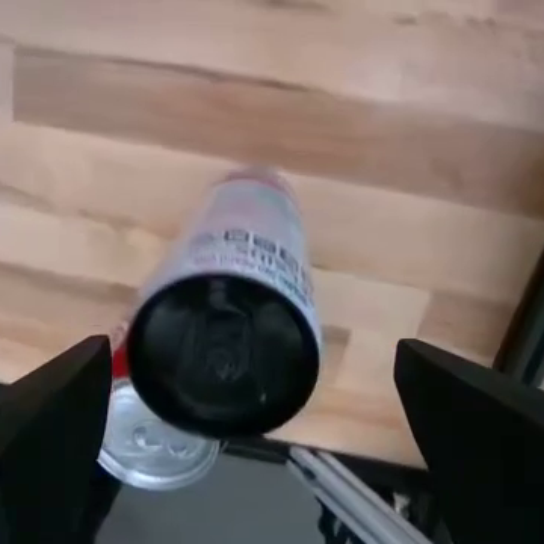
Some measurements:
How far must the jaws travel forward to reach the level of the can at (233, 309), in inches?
1.0 inches

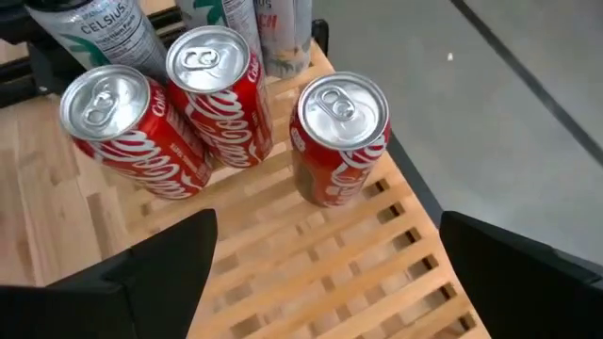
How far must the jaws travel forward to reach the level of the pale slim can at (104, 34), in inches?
4.1 inches

